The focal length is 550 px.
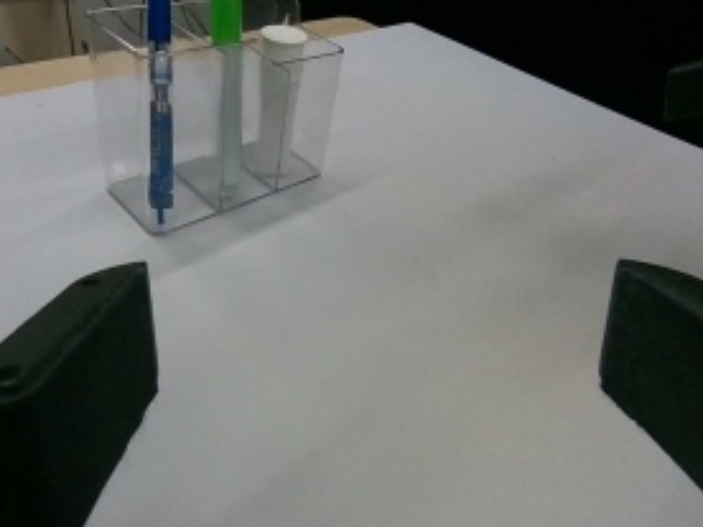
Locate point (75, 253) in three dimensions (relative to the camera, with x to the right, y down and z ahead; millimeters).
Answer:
(-141, -5, 276)

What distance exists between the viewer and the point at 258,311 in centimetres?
26.9

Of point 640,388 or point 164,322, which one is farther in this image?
point 164,322

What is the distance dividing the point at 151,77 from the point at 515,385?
216 mm

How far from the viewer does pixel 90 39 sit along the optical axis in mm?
262

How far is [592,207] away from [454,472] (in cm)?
25.7

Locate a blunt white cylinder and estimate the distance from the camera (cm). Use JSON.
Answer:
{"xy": [276, 98], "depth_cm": 29.7}

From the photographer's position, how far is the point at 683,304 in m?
0.071

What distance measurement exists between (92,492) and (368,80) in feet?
1.590

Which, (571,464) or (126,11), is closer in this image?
(571,464)

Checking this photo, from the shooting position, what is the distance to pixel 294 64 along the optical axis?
291 millimetres

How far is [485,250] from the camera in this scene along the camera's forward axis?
0.339 meters

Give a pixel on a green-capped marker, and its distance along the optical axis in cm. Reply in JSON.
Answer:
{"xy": [227, 70], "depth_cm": 26.3}

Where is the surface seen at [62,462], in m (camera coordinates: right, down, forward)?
(-0.037, 0.025, 0.069)

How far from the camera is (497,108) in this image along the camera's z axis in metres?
0.516

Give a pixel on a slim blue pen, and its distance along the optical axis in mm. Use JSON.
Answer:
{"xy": [159, 85], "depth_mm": 243}

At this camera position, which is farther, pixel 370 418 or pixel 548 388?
pixel 548 388

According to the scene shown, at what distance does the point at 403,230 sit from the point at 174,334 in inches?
6.09

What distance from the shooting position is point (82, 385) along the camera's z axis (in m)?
0.074

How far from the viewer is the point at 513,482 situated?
0.223 meters
